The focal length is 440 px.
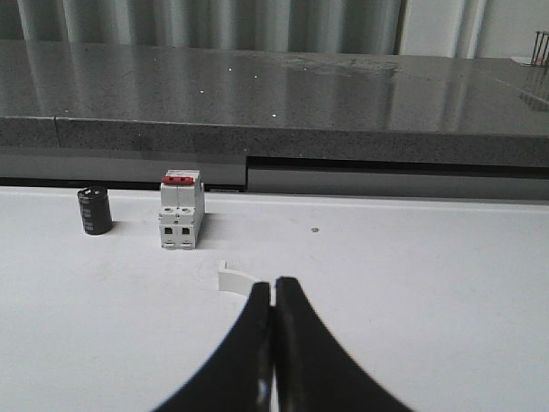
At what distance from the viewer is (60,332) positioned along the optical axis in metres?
0.36

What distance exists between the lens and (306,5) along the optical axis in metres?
1.03

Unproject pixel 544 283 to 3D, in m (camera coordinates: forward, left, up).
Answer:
(0.441, -0.263, -0.075)

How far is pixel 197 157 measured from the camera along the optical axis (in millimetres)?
568

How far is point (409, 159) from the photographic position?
0.55 m

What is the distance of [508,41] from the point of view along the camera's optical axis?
3.453 feet

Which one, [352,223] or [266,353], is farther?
[352,223]

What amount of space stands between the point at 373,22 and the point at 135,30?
56.0 cm

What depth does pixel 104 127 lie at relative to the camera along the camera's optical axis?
1.745 feet

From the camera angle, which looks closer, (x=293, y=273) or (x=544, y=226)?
(x=293, y=273)

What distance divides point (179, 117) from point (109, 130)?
0.08 meters

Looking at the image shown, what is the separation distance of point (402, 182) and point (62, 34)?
2.996 feet

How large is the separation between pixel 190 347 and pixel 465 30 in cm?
100.2

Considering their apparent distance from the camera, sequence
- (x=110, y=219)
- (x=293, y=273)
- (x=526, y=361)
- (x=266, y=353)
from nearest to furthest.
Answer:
(x=266, y=353) → (x=526, y=361) → (x=293, y=273) → (x=110, y=219)

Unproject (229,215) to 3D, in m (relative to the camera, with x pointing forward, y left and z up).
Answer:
(0.539, 0.054, -0.011)

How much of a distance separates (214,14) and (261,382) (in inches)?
42.98

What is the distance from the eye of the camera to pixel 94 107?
0.57 metres

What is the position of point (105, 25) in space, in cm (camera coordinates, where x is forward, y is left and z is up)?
(105.3, 40.3, 42.9)

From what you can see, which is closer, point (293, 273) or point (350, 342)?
point (350, 342)

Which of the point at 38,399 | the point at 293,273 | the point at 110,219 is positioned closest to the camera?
the point at 38,399

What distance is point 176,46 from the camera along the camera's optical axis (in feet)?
3.48

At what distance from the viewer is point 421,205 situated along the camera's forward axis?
1.892 ft

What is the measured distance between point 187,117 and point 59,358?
31.8cm
